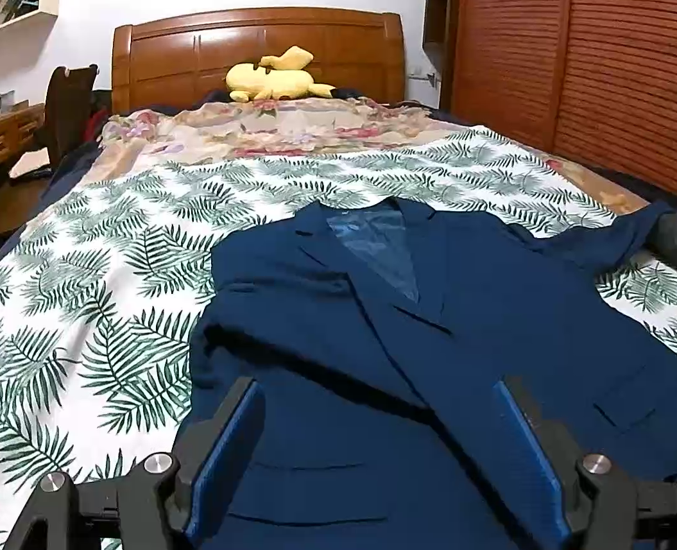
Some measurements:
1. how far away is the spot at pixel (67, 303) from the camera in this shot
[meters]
0.401 m.
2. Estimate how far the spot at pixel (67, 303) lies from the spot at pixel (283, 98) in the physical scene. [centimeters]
126.8 cm.
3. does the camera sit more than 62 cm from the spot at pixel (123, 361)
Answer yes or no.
No.
